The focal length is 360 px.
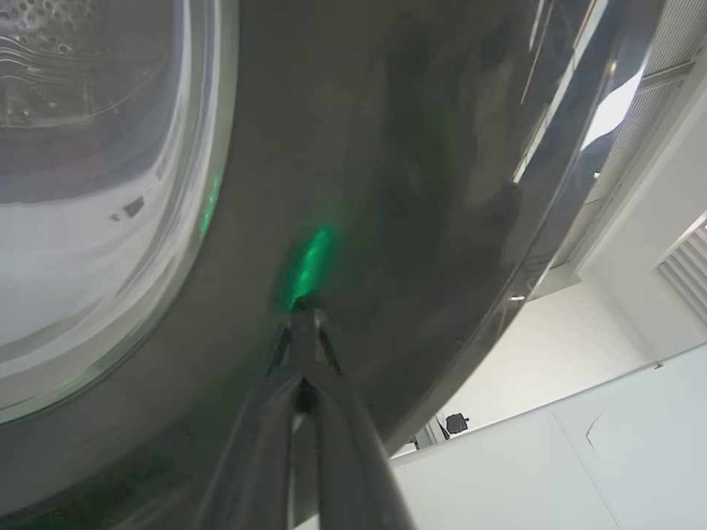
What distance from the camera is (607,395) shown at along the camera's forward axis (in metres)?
1.41

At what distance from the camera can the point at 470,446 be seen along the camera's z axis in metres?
1.41

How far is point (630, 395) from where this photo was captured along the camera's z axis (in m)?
1.40

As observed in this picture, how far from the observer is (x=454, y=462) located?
1.40 m

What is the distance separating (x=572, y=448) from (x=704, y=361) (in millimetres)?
603

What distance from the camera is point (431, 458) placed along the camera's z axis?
4.652 feet

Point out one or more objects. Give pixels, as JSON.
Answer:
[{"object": "door", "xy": [403, 184]}]

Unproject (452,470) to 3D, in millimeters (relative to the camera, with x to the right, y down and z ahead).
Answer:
(387, 803, 1385)

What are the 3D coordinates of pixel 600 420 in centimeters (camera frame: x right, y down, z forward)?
(92.6, 58.6, 137.8)

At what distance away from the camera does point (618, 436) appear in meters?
1.34

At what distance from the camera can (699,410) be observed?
52.37 inches

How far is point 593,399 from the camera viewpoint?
4.638 feet
